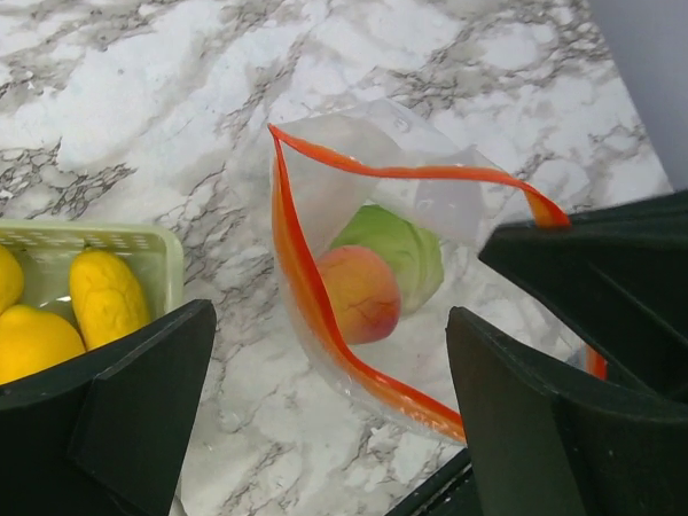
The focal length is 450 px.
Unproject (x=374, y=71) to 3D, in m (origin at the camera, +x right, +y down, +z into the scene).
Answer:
(0.030, -0.183, 0.442)

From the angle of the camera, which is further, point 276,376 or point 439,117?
point 439,117

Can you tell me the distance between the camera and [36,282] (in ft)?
1.082

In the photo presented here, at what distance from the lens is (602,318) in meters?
0.159

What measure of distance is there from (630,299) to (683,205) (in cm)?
3.4

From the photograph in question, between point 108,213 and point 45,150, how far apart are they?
0.215 feet

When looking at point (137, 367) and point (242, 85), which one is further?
point (242, 85)

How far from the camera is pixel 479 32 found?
48.7 centimetres

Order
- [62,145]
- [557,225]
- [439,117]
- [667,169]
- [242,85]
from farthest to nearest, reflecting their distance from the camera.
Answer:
[667,169] → [439,117] → [242,85] → [62,145] → [557,225]

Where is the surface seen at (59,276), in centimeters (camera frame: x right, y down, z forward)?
(-21.5, 1.4, 33.7)

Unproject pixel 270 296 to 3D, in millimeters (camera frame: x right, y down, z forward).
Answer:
(-65, 34, 393)

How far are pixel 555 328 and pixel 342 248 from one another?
314mm

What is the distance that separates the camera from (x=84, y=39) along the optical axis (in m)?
0.359

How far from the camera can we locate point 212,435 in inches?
14.51

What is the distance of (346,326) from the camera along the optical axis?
0.278m

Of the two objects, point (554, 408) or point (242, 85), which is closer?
point (554, 408)

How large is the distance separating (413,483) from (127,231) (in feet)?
1.108

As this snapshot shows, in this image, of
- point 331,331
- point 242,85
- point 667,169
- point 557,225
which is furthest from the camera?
point 667,169

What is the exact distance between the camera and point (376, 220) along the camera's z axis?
346mm

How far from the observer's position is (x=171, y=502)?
0.376 feet

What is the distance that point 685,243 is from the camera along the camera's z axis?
0.127 metres

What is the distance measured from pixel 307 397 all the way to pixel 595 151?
435 millimetres

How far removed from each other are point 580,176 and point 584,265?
1.397ft
